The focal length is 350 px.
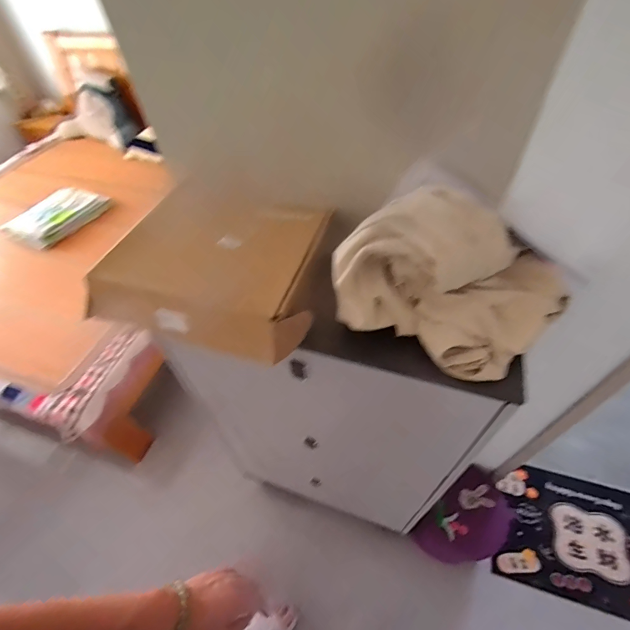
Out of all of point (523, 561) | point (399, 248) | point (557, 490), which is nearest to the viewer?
point (399, 248)

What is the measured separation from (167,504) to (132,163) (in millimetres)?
1969

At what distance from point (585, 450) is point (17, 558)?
8.343 ft

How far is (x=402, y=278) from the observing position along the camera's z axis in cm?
48.8

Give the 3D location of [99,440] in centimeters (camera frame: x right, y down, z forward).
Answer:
(-90.3, 52.4, 146.2)

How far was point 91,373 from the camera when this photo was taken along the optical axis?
4.361ft

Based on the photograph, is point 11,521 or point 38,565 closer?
point 38,565

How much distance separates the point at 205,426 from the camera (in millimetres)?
1581

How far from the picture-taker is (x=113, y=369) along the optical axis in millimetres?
1336

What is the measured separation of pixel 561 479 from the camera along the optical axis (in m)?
1.471

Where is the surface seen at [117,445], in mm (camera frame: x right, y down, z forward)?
(-850, 560, 1503)

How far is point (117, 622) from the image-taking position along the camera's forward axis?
0.427 m

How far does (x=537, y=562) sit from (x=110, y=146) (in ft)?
10.142

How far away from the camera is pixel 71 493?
1.515 meters

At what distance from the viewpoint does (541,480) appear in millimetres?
1412

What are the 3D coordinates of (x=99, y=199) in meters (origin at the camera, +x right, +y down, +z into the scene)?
(-1.189, -0.637, 1.924)

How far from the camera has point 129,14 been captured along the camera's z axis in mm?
580

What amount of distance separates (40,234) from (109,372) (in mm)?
963

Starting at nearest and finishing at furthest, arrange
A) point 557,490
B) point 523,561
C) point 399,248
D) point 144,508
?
point 399,248, point 523,561, point 557,490, point 144,508

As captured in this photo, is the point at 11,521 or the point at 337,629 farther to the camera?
the point at 11,521

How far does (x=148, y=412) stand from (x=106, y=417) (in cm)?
15.7

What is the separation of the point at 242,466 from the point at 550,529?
1269 mm
